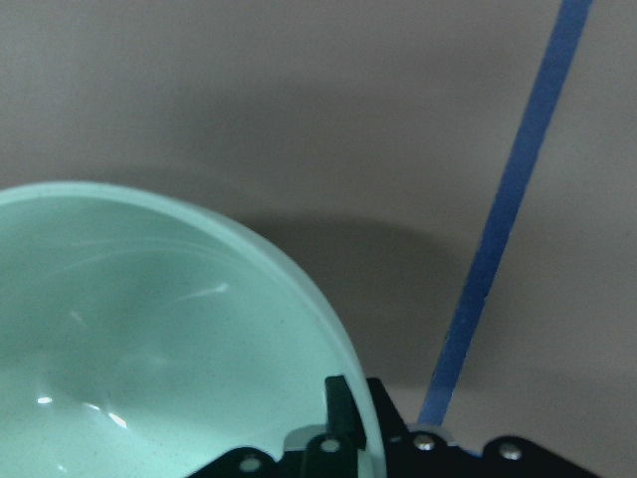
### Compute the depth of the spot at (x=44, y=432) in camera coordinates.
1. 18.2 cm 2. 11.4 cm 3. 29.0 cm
1

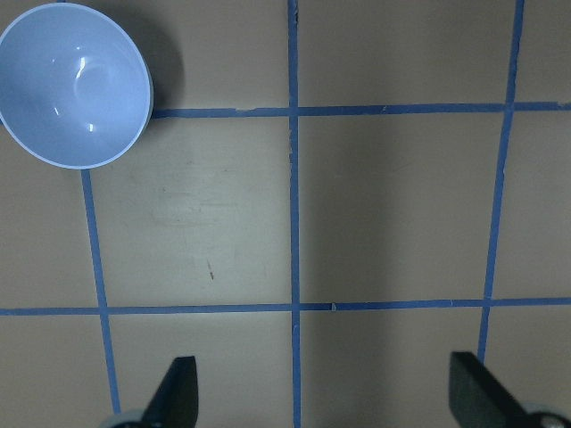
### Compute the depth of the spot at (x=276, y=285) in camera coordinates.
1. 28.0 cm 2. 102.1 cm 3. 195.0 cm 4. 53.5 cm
4

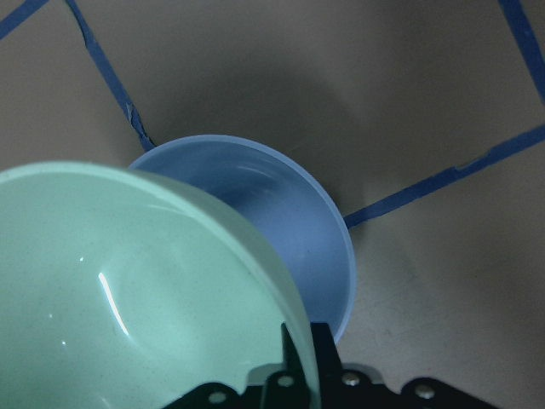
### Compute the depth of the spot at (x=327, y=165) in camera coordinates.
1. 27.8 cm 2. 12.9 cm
1

